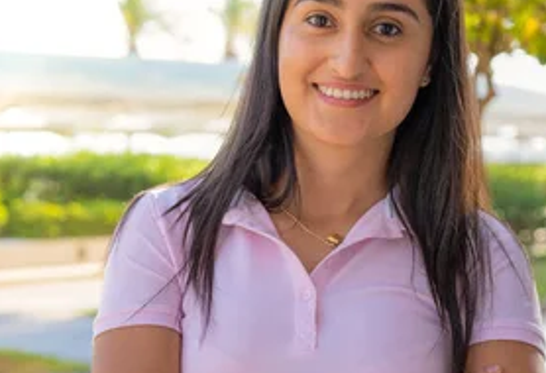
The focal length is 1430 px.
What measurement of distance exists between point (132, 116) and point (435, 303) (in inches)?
1262

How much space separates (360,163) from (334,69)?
179 mm

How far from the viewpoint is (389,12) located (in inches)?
85.0

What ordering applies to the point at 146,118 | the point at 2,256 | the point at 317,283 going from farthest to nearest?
1. the point at 146,118
2. the point at 2,256
3. the point at 317,283

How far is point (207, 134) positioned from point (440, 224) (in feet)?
119

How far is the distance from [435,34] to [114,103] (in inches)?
1137

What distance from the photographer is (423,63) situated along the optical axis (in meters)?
2.20

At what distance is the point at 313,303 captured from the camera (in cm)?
202

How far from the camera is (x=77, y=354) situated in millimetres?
14106

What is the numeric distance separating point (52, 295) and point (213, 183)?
63.6 ft

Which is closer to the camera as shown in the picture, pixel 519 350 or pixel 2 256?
pixel 519 350

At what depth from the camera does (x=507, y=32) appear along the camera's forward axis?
23.3 feet

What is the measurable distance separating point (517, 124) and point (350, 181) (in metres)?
37.2

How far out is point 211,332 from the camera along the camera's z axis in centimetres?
204

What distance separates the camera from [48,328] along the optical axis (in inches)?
649

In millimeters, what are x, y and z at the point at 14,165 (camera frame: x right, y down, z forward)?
(-5407, -438, 29719)

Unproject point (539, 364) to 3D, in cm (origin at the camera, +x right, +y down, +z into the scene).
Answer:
(40, 27, 219)

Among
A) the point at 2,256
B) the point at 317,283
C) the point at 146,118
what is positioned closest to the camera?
the point at 317,283

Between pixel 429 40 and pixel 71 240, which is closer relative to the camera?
pixel 429 40

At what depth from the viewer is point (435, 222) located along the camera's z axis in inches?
84.6

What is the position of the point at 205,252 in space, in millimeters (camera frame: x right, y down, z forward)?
(-98, 95, 2070)

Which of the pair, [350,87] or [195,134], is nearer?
[350,87]

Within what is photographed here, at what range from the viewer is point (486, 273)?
2.17 meters
